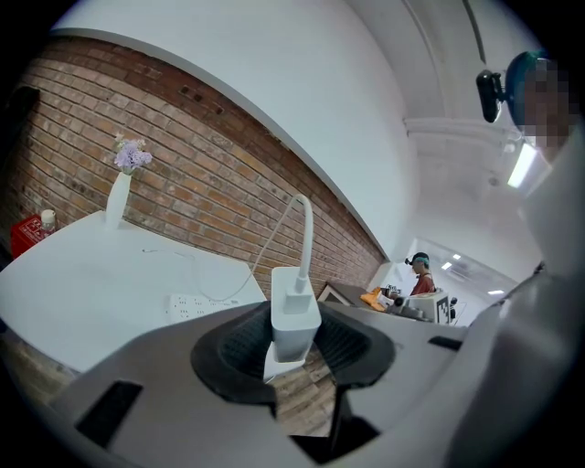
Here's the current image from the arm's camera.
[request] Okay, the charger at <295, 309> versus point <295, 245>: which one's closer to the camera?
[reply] charger at <295, 309>
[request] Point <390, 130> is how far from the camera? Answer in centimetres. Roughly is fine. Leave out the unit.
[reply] 95
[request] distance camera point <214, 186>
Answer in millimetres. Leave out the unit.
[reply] 578
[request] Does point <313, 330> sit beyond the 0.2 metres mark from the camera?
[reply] Nope.
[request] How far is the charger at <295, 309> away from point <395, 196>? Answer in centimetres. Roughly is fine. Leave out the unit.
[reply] 185
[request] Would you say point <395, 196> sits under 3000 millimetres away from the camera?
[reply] Yep.
